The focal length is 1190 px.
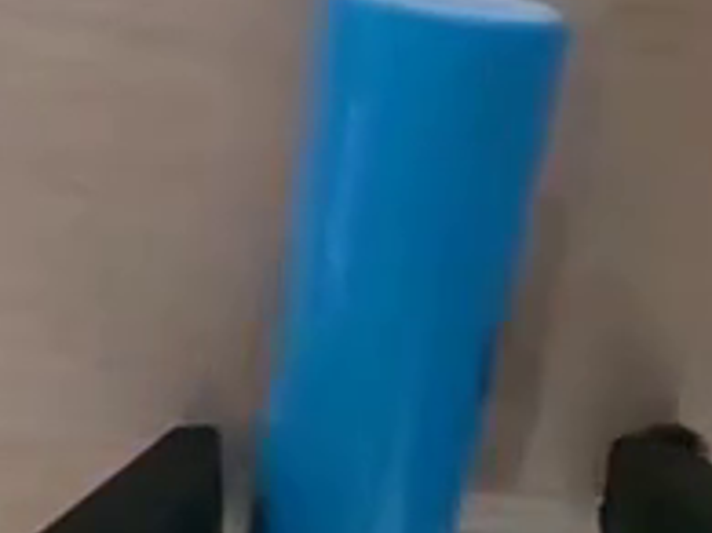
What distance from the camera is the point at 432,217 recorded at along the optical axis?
0.276ft

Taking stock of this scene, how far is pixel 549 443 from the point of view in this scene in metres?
0.102

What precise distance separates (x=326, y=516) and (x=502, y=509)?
0.063 ft

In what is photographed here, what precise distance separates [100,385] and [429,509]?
30 mm

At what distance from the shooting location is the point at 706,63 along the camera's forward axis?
92 mm

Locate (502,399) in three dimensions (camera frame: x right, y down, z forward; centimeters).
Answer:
(1.2, 1.1, 10.1)

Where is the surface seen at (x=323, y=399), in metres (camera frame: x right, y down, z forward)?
(-0.003, 0.010, 0.090)

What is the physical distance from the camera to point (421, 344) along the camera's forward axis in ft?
0.287

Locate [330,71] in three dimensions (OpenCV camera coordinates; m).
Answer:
(-0.002, -0.014, 0.085)

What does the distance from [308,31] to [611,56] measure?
0.023 meters

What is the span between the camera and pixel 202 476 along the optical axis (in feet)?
0.288

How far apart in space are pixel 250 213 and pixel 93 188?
0.042 ft

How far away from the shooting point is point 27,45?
0.091 metres

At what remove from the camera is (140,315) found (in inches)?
3.85

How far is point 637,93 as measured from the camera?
92mm

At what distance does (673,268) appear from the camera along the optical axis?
97 mm

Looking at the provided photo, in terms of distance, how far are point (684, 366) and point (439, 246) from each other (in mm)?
28

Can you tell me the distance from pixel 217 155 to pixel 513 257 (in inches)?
0.98
